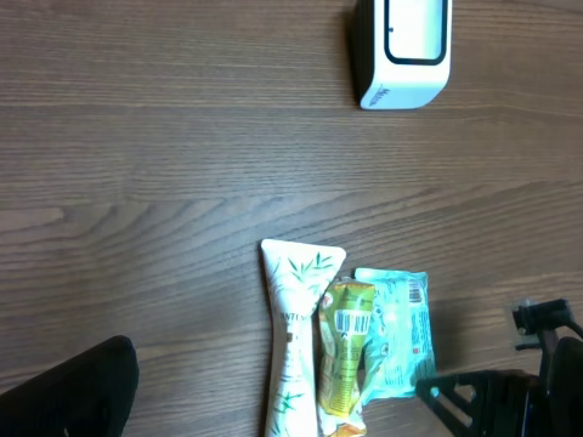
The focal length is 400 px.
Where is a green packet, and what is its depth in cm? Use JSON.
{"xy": [398, 346], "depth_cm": 37.2}
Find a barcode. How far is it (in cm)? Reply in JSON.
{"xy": [352, 321], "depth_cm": 34.3}
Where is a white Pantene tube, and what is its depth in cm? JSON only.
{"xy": [301, 265], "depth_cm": 36.5}
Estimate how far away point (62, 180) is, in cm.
33.0
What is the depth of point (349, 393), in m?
0.336
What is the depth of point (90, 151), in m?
0.340
